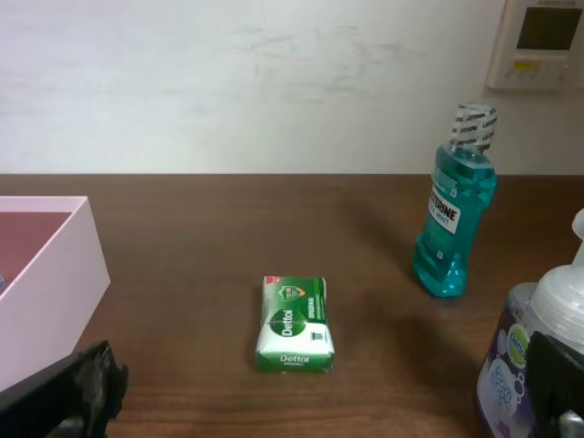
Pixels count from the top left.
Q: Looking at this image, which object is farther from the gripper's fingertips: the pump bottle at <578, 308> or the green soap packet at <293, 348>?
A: green soap packet
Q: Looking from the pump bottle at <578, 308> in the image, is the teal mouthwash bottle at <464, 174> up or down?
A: up
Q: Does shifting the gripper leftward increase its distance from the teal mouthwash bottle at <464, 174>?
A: Yes.
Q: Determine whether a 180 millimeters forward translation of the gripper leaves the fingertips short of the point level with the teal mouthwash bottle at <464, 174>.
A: Yes.
